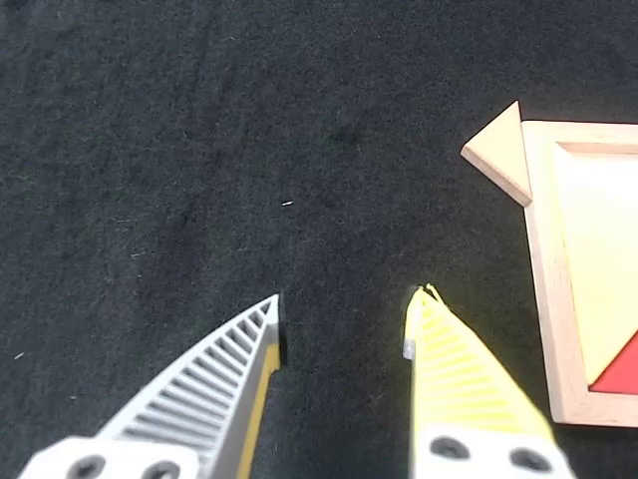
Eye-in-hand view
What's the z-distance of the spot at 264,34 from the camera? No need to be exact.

about 22 cm

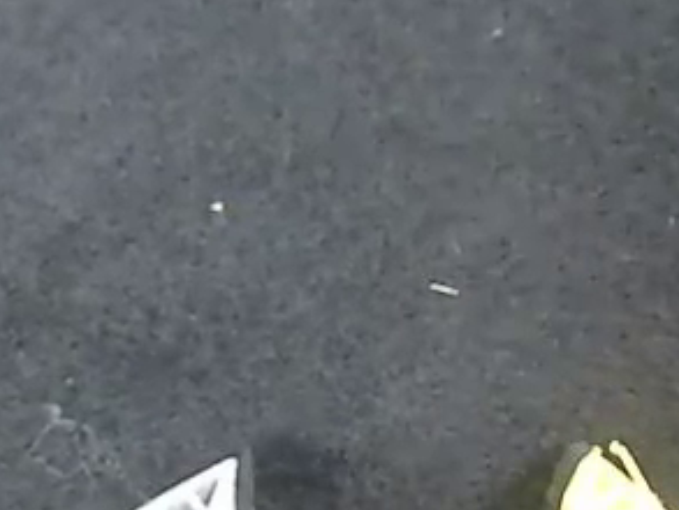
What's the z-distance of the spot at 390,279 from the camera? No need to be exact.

about 12 cm

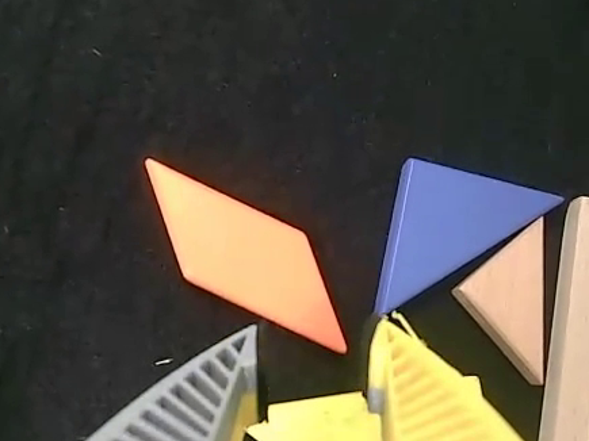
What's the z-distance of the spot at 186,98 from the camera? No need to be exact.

about 18 cm

